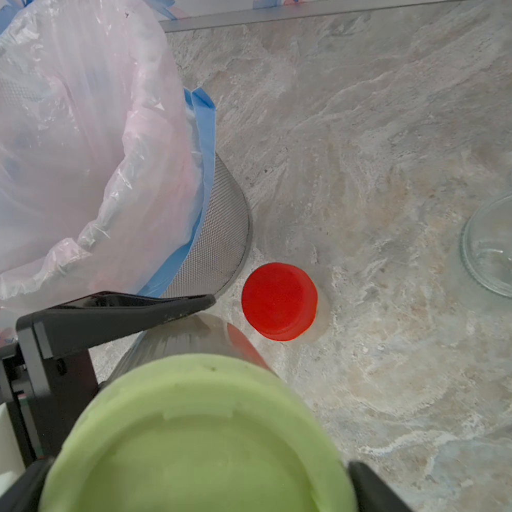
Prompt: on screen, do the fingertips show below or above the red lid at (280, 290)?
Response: below

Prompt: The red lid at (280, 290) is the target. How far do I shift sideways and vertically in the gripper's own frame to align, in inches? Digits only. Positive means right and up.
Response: (2.7, -2.6)

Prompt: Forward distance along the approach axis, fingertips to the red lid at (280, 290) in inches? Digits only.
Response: 9.0

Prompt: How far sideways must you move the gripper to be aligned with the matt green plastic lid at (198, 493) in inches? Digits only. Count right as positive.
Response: -0.1

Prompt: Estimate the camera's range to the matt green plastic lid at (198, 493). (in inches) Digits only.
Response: 3.1

